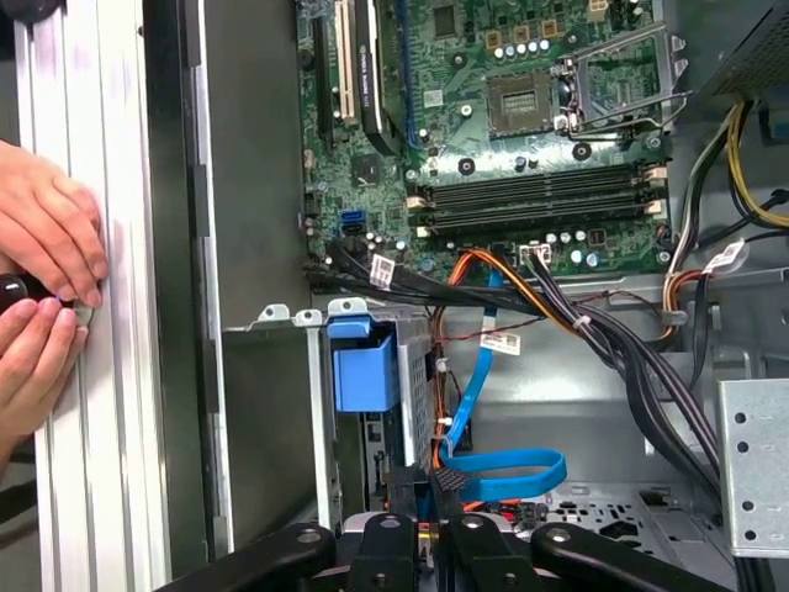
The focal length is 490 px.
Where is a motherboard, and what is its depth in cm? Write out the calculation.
Pixel: (497, 126)
Edge pixels: (303, 139), (668, 139)
Apparent size = 668 - 303 = 365 px
Actual size: about 25.2 cm
Distance = focal length * actual size / apparent size = 490 * 25.2 / 365 = 33.8 cm
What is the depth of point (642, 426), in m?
0.218
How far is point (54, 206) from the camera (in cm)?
41.0
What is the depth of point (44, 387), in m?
0.404
